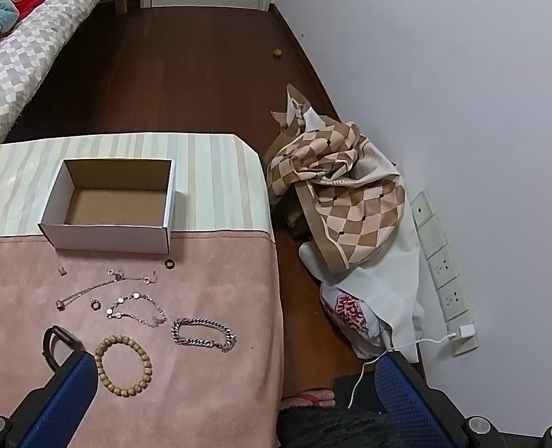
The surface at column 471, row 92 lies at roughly 65.5 cm from the camera.
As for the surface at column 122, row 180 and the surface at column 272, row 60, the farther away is the surface at column 272, row 60.
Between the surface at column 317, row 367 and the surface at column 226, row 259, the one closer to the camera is the surface at column 226, row 259.
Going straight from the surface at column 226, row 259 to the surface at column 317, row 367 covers 53.5 cm.
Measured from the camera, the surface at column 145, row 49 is 155.9 cm away.
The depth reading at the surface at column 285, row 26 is 190.8 cm.
